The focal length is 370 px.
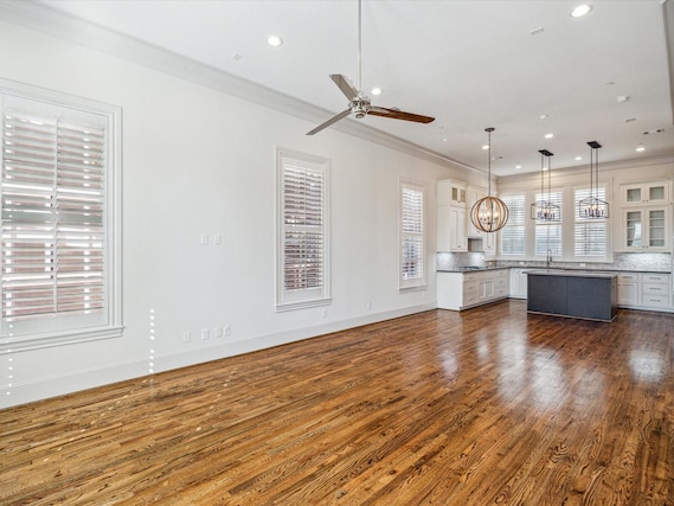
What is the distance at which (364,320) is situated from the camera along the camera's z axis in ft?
21.5

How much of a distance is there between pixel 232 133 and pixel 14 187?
7.52ft

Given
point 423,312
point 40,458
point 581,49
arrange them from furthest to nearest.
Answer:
1. point 423,312
2. point 581,49
3. point 40,458

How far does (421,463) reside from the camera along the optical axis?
2364mm

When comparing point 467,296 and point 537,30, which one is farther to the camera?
point 467,296

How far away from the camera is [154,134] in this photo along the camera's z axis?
4012 mm

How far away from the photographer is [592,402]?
10.9ft

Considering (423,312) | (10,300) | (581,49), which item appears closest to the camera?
(10,300)

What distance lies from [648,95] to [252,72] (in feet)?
17.1

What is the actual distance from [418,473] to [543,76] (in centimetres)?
464

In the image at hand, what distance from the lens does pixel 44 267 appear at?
334 centimetres

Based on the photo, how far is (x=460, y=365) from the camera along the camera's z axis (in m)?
4.38

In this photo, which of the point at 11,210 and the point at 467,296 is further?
the point at 467,296

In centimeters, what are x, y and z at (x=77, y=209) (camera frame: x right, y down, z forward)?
(-246, -42, 353)

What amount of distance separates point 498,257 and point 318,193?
712 centimetres

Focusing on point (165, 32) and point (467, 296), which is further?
point (467, 296)

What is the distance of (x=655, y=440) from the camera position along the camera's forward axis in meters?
2.67

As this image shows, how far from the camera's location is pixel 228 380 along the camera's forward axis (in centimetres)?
384

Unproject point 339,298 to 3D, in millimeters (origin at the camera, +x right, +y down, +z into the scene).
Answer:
(37, 733, 6106)

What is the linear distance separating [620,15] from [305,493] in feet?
15.0

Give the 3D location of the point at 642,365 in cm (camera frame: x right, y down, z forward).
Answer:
(356, 131, 440)

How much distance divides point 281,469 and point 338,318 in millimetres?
3817

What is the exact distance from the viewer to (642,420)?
2986mm
